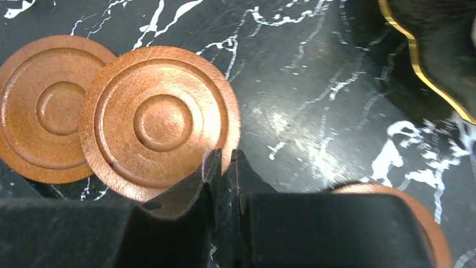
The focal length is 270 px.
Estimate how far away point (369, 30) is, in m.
0.216
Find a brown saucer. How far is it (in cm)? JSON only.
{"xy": [44, 76], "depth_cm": 20.3}
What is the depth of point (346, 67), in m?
0.213
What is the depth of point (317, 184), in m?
0.204
